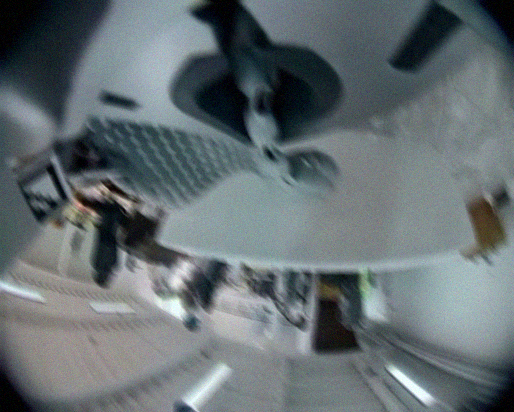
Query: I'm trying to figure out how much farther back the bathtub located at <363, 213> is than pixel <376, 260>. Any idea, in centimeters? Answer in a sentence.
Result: The bathtub located at <363, 213> sits deeper in the scene than pixel <376, 260>, by 6.1 cm.
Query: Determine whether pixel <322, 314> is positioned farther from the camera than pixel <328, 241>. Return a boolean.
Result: true
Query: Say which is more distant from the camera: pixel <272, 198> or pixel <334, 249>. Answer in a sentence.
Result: Given pixel <272, 198> and pixel <334, 249>, the farther one from the lens is pixel <272, 198>.
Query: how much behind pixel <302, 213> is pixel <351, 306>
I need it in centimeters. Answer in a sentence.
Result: The offset in depth of pixel <351, 306> relative to pixel <302, 213> is 194.6 cm.
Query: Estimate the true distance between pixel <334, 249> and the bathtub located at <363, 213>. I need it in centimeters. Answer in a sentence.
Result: The real-world distance between pixel <334, 249> and the bathtub located at <363, 213> is approximately 14.0 cm.
